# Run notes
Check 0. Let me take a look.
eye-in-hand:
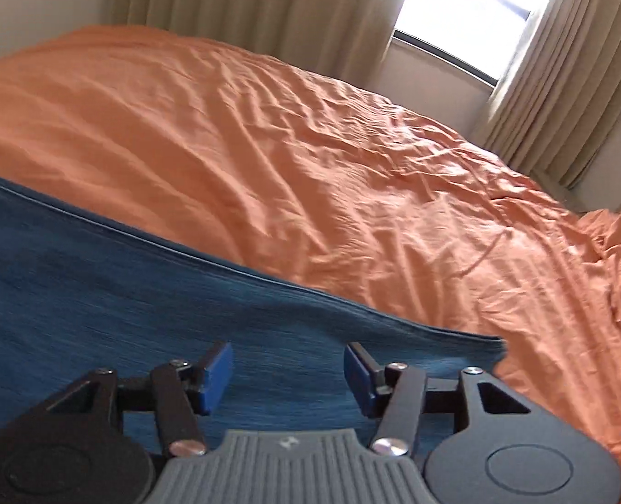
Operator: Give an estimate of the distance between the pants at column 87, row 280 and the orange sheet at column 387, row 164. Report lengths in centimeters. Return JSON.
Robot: {"result_cm": 48.3}
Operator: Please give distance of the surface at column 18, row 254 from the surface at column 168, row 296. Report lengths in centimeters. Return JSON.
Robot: {"result_cm": 16.2}
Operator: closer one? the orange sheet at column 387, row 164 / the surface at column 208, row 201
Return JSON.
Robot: {"result": "surface at column 208, row 201"}
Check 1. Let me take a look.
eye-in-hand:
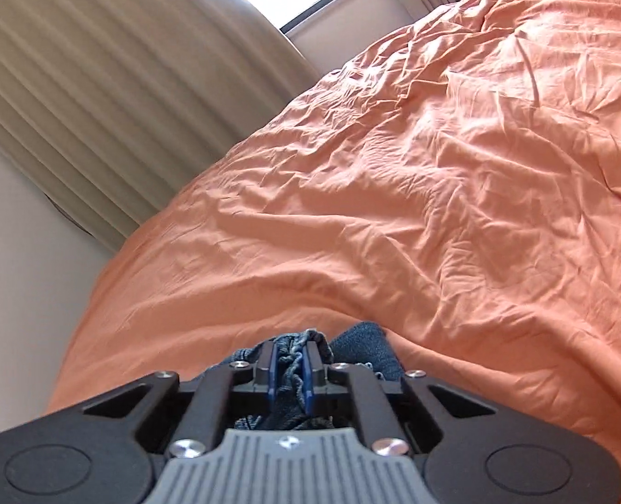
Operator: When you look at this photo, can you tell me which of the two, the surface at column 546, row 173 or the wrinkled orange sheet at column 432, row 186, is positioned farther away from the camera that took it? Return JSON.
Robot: {"result": "wrinkled orange sheet at column 432, row 186"}
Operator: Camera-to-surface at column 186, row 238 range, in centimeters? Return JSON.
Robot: {"result_cm": 63.1}
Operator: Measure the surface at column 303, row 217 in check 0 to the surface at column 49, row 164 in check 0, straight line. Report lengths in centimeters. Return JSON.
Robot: {"result_cm": 32.7}
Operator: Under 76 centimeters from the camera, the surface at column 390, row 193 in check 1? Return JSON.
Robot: {"result": true}
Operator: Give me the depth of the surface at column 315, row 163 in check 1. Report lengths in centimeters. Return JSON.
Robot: {"result_cm": 49.4}
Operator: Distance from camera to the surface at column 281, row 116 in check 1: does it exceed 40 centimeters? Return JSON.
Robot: {"result": true}
